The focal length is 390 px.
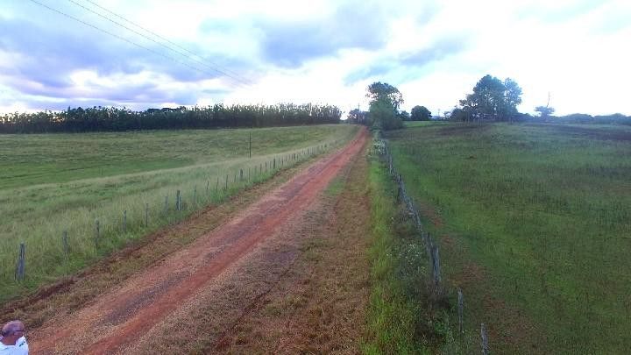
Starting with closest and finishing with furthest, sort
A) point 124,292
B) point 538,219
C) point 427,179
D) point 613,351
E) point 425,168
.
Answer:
point 613,351, point 124,292, point 538,219, point 427,179, point 425,168

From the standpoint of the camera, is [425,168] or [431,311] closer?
[431,311]

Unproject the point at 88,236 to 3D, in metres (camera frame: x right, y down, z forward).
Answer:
(-9.09, 2.35, 15.71)

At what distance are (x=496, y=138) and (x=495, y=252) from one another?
5340cm

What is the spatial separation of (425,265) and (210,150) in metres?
69.2

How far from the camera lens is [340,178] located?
102ft

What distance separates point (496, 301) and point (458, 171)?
960 inches

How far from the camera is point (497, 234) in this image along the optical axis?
1720 centimetres

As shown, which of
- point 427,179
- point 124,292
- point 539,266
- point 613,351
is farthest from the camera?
point 427,179

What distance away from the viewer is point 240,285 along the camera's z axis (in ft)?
39.1

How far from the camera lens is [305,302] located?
432 inches

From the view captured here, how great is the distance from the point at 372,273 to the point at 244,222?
8.22m

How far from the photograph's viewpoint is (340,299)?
1112 centimetres

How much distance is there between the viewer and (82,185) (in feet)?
124

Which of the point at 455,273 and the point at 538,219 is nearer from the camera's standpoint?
the point at 455,273

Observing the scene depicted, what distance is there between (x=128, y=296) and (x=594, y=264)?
15.5 m

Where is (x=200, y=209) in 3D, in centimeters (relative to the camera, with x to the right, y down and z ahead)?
(-613, 173, 2092)

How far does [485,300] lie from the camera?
11453 millimetres

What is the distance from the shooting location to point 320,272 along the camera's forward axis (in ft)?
42.8

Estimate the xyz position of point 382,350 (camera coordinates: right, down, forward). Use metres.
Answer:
(1.43, 3.68, 8.38)

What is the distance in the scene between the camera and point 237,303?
426 inches

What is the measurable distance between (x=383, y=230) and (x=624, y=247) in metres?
9.49

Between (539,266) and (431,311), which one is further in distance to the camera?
(539,266)
